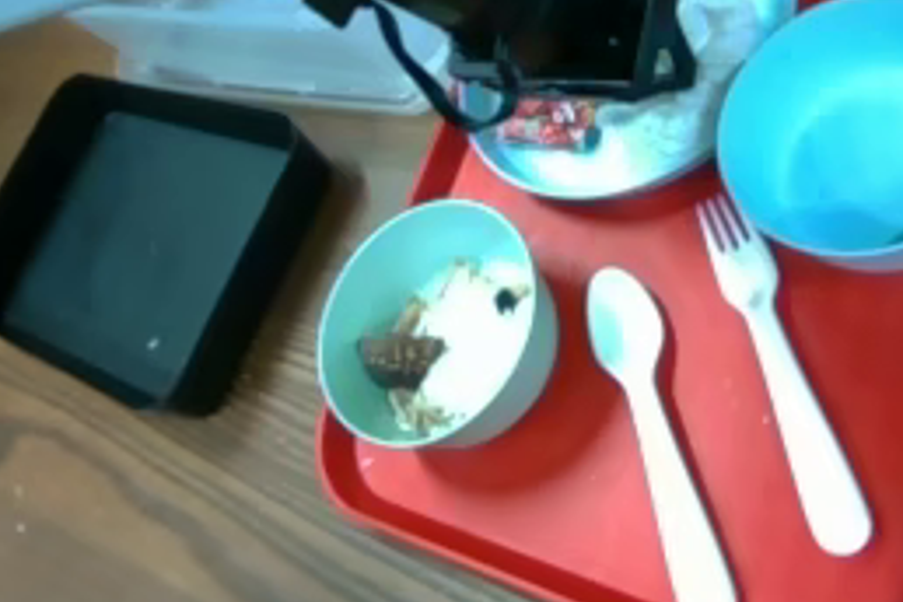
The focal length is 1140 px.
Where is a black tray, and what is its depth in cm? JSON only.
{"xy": [152, 211], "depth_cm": 74.0}
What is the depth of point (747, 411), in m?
0.466
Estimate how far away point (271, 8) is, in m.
0.604
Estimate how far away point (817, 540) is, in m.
0.427
